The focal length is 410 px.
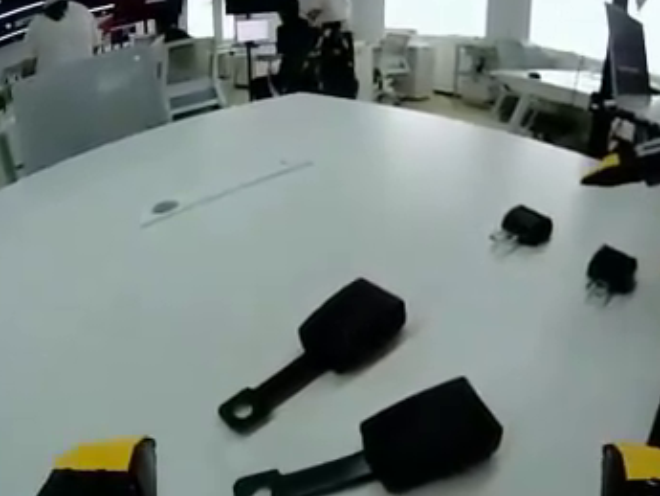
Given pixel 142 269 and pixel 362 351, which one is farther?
pixel 142 269

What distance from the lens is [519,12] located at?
3833mm

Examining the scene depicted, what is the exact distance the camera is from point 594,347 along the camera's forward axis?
0.903 feet

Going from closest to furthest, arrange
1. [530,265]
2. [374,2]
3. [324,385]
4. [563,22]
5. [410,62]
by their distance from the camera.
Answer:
[324,385]
[530,265]
[563,22]
[410,62]
[374,2]

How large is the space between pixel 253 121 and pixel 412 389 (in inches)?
31.61

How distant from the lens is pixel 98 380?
279 millimetres

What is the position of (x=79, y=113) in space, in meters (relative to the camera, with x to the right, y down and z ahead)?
(-0.693, -0.359, 0.911)

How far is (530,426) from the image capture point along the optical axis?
22.7cm

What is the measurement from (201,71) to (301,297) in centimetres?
270.9

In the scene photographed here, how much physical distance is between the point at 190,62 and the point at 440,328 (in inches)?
109.54

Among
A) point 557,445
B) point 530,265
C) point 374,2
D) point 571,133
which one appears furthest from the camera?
point 374,2

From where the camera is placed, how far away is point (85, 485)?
0.069m

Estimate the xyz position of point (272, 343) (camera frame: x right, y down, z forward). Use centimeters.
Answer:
(-4.6, 7.5, 31.3)

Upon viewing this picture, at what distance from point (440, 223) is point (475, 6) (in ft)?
16.752

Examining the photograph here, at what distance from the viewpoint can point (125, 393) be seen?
0.270m

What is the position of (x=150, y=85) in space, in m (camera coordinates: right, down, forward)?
(-0.527, -0.461, 1.019)

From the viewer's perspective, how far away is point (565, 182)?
1.833 ft

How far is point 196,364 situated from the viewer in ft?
0.970

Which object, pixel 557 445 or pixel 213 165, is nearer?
pixel 557 445

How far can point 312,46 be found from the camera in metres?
2.903

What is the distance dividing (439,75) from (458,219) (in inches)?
201.46

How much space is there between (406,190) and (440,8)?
5.267 meters

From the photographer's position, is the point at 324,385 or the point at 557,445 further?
the point at 324,385
